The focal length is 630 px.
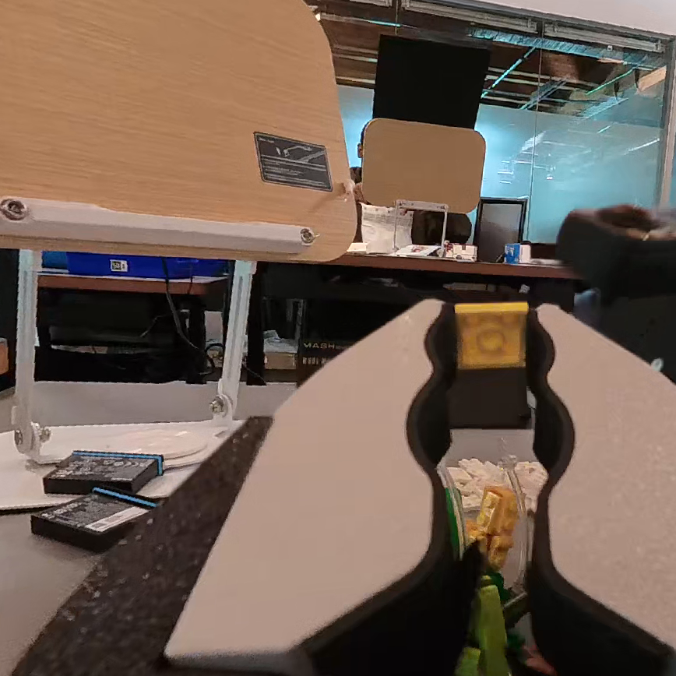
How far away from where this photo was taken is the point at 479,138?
174.8 cm

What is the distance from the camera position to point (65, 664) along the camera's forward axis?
69 mm

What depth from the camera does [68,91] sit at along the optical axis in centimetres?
43.3

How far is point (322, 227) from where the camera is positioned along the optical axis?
0.54 metres

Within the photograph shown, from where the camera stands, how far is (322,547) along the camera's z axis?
0.249 feet

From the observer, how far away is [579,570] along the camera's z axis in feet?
0.22

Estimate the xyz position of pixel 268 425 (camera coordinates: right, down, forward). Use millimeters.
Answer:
(-9, 13, 97)

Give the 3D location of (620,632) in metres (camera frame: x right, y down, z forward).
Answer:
(0.029, 0.031, 0.060)

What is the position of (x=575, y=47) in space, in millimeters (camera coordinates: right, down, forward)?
(1565, -1912, 3928)

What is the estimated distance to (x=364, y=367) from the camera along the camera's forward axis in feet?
0.35

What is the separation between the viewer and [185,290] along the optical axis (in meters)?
1.75

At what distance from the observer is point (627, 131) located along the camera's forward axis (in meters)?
4.02
